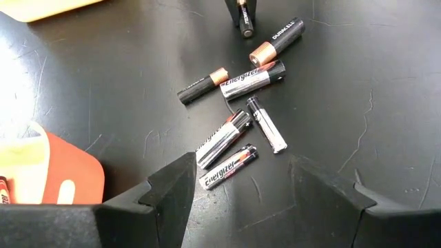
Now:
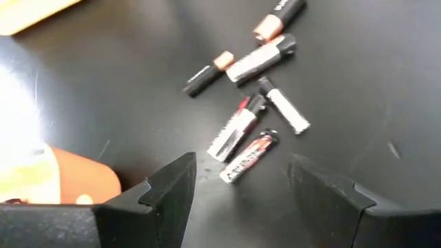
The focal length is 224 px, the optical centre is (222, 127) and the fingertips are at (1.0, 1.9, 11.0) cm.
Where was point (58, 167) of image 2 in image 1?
[49, 152]
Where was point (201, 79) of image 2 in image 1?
[196, 90]
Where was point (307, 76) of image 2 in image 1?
[292, 101]
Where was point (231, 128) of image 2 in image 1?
[216, 139]
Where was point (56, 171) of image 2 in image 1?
[47, 156]
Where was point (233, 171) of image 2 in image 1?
[211, 179]
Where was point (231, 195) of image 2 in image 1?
[206, 201]
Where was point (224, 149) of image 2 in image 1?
[207, 157]
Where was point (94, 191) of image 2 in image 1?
[78, 179]
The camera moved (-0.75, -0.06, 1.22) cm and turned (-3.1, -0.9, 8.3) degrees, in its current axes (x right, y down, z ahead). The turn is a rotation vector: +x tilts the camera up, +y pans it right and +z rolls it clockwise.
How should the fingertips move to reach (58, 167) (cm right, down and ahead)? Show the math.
In image 1: (49, 152)
Lens distortion: small
Without the rotation = (49, 152) rotated by (3.1, 0.9, -8.3) degrees = (60, 164)
Shift in y = 164 - 167 = -3 px, too small to triangulate
Estimated depth: about 11.4 cm
Right of the camera: about -8.5 cm
Down from the camera: about 2.0 cm
Offset = (right, down, depth) - fingertips = (-8.5, 2.0, 11.4) - (1.0, 1.9, 11.0) = (-9.5, 0.1, 0.4) cm
Between the fingers? no
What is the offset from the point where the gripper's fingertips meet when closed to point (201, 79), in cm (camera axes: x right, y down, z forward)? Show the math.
In image 1: (196, 90)
Lens distortion: small
Without the rotation = (196, 90) rotated by (3.1, 0.9, -8.3) degrees = (193, 81)
Shift in x = 193 - 201 = -8 px, too small to triangulate
Estimated depth: about 16.8 cm
Right of the camera = (x - centre x) * depth / focal length = (201 - 222) * 16.8 / 224 = -1.6 cm
Down from the camera = (y - centre y) * depth / focal length = (79 - 127) * 16.8 / 224 = -3.6 cm
Offset = (right, down, depth) - fingertips = (-1.6, -3.6, 16.8) - (1.0, 1.9, 11.0) = (-2.6, -5.5, 5.8) cm
Between the fingers? no
